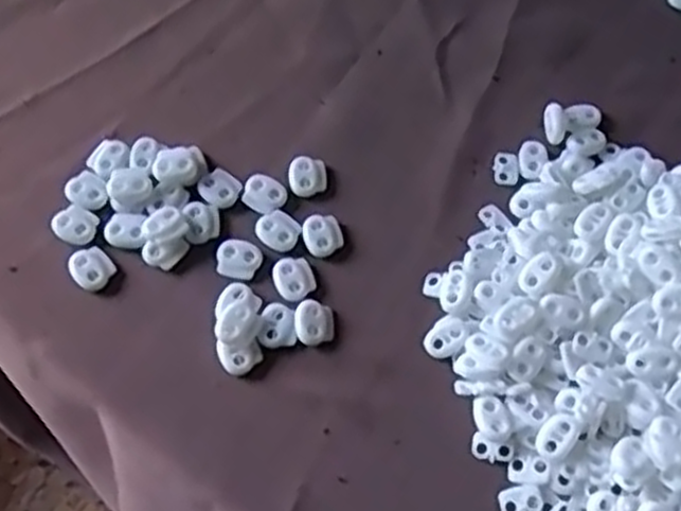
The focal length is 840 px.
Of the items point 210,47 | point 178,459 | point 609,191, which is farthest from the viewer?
point 210,47

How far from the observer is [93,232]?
1.376 ft

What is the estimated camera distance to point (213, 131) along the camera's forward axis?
1.472 ft

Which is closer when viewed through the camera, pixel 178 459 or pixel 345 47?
pixel 178 459

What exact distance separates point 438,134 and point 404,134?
0.062 feet

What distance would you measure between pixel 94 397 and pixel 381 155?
0.190 m

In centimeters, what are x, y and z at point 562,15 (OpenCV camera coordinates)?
(12.8, -13.8, 48.2)

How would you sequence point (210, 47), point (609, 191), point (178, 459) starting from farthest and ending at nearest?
1. point (210, 47)
2. point (609, 191)
3. point (178, 459)

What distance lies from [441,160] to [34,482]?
617 mm

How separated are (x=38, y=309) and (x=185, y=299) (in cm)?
7.2

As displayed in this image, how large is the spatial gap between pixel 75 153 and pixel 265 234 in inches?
4.38

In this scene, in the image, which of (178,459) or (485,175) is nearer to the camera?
(178,459)

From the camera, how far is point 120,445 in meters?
0.396

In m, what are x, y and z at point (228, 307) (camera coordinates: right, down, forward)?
(-0.053, 0.025, 0.398)

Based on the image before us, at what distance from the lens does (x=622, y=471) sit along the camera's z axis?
14.30 inches

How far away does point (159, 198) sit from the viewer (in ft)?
1.384

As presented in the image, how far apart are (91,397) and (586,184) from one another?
0.862 feet

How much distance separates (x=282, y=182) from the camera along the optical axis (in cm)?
43.2

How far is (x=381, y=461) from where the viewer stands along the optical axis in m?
0.382

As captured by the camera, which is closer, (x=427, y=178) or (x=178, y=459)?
(x=178, y=459)

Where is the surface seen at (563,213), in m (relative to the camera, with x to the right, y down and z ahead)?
(0.111, -0.021, 0.416)

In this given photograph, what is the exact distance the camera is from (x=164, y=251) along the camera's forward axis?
1.351ft

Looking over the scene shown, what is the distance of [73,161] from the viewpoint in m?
0.435
